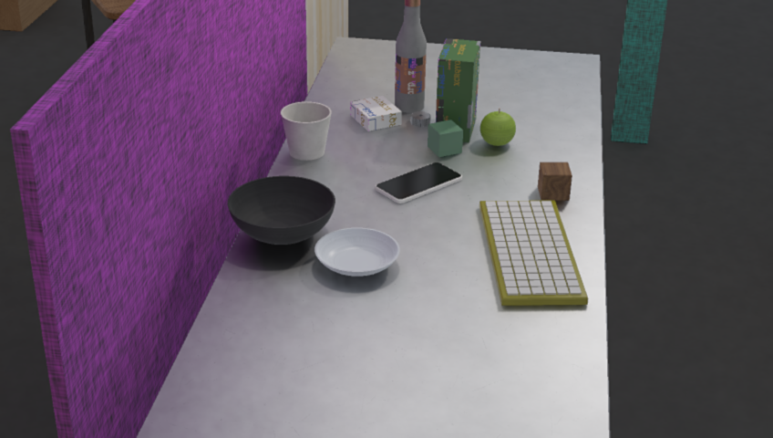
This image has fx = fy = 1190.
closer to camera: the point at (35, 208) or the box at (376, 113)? the point at (35, 208)
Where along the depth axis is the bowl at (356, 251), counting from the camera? about 1.89 m
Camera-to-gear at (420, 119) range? about 2.30 m
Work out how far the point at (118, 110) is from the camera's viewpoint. about 1.55 m
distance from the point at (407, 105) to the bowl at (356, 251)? about 0.54 m
